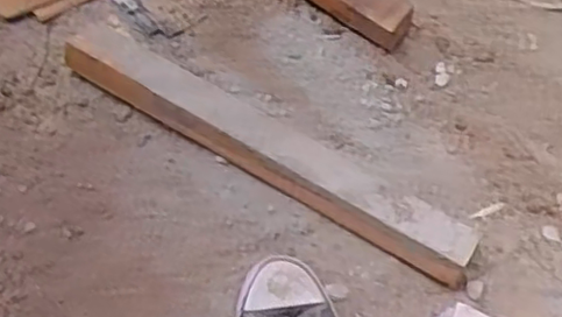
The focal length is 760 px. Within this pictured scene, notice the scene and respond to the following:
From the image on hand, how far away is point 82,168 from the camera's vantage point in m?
0.809

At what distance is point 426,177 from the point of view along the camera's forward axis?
2.803 ft

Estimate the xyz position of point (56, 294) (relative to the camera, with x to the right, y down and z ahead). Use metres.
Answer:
(-0.219, 0.132, 0.735)

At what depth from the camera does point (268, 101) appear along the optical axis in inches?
34.68

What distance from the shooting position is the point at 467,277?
793mm

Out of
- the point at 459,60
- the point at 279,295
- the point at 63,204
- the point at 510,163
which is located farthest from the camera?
the point at 459,60

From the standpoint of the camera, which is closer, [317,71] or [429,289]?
[429,289]

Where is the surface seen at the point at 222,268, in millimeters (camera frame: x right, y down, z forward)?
(-58, 110, 759)

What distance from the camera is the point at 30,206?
779 mm

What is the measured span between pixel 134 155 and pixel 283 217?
7.09 inches

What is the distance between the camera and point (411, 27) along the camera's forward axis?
0.992 m

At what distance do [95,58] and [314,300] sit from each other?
1.196 feet

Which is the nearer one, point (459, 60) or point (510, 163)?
point (510, 163)

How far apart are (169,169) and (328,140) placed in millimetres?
183

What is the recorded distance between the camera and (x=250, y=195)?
0.813m

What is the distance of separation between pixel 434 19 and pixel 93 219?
0.520m

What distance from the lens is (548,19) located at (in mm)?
1041

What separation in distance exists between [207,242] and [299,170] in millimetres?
121

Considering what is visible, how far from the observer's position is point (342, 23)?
3.187 feet

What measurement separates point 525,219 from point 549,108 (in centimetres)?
17.3

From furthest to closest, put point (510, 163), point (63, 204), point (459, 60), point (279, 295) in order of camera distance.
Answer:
point (459, 60) → point (510, 163) → point (63, 204) → point (279, 295)

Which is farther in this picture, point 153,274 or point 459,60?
point 459,60

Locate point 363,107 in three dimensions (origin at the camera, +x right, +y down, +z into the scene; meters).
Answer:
(0.097, -0.060, 0.906)
